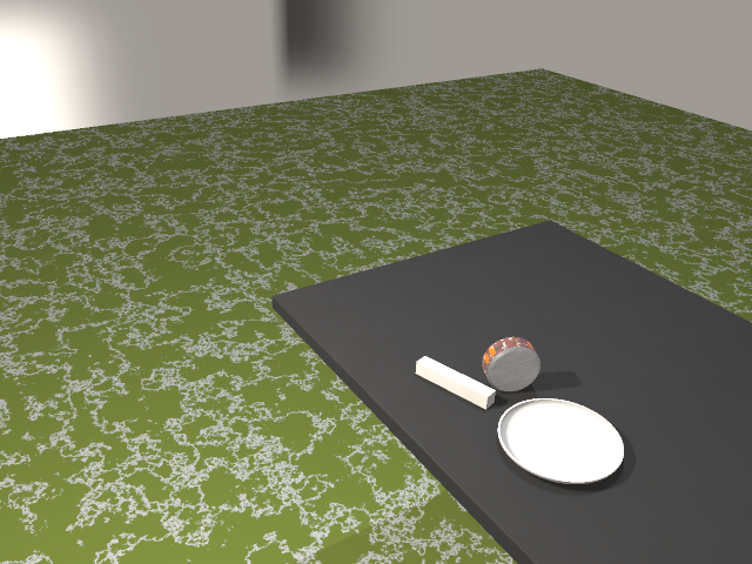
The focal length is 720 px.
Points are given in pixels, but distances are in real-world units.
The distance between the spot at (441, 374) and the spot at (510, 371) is 0.106 m.
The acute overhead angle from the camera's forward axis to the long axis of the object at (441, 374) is 51°.
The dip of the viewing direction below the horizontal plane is 29°.
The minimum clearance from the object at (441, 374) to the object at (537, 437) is 0.033 m.
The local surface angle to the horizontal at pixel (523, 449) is 0°.
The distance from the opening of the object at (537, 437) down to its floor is 0.012 m.
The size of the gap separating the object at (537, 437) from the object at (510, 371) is 0.035 m.
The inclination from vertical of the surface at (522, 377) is 0°.
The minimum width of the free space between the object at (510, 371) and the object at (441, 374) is 0.011 m.
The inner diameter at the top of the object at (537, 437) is 0.167 m.
